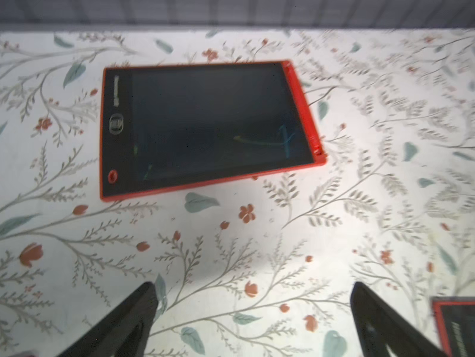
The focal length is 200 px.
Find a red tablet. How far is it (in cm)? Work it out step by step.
Pixel: (199, 124)
Opposite edges: (100, 134), (314, 126)
Span in pixels = √((314 − 100)² + (134 − 126)²) = 214 px
Actual span ≈ 22.5 cm
Distance from the camera = focal length × actual span ÷ span in pixels = 200 × 22.5 ÷ 214 = 21.0 cm
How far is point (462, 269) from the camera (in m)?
0.203
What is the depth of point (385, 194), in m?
0.220
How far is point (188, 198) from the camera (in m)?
0.187
